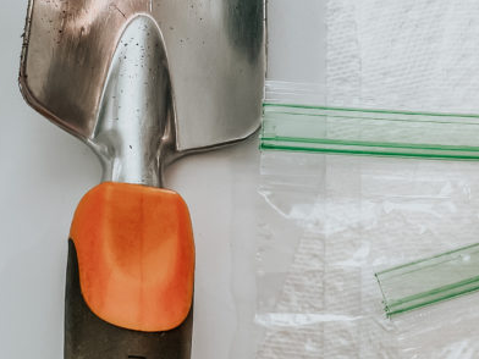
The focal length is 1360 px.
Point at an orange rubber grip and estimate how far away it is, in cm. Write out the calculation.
Position in the image: (135, 255)
Edges: (115, 183), (157, 330)
Size in the image = sqrt((157 - 115)^2 + (330 - 183)^2) = 153 px
True size: about 4.8 cm
Distance from the camera = focal length * true size / size in the image = 1360 * 4.8 / 153 = 42.7 cm
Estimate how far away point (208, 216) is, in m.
0.479
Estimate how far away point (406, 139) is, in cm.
47.3
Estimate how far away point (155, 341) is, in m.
0.422
